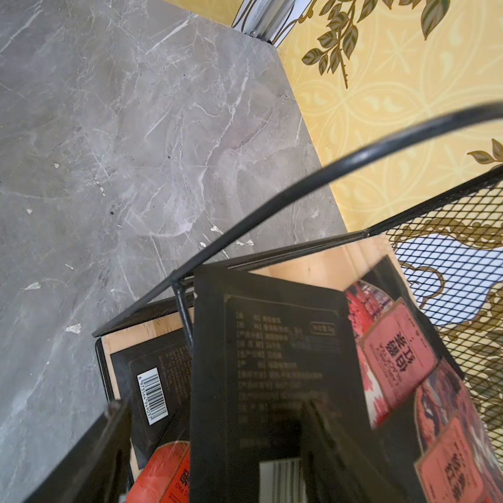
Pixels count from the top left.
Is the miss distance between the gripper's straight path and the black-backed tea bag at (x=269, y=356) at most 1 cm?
no

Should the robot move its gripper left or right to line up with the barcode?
left

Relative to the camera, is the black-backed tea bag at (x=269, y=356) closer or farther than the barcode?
closer

